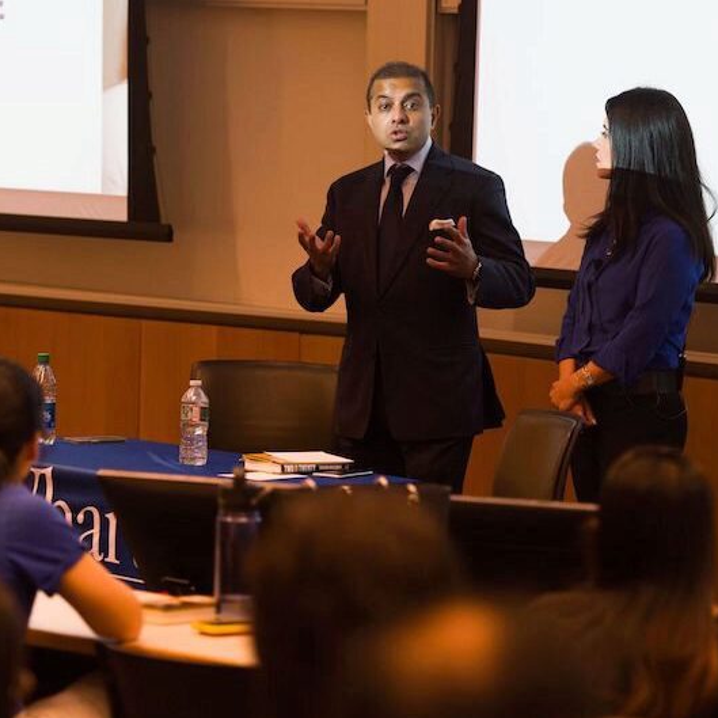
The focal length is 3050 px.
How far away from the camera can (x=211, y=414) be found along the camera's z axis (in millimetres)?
8743

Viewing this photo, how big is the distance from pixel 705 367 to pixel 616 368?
64.6 inches

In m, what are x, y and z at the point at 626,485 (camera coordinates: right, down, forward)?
(0.37, 0.17, 4.21)

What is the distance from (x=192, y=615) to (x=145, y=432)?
6.72 m

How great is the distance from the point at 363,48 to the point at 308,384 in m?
2.71

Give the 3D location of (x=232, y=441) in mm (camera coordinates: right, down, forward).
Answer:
(-360, 236, 8706)

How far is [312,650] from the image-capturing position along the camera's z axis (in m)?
2.74

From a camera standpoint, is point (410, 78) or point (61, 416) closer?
point (410, 78)

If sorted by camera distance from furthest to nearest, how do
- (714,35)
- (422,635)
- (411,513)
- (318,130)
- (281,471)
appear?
(318,130) > (714,35) > (281,471) > (411,513) > (422,635)

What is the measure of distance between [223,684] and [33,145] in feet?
25.7

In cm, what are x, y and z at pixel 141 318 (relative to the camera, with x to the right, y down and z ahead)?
(-84, -16, 1180)

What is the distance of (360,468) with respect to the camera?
27.2 ft

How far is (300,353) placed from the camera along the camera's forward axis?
11178 mm

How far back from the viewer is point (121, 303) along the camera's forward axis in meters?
11.9

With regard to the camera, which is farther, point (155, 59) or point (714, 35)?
point (155, 59)

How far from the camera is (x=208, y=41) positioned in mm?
11690

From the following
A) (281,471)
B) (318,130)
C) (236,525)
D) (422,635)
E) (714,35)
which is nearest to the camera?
(422,635)

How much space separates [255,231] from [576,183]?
1989mm

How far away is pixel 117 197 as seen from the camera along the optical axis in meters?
11.7

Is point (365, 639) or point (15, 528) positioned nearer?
point (365, 639)

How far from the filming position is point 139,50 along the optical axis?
11.4m

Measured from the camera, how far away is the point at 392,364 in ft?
27.0

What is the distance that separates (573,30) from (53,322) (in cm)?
298
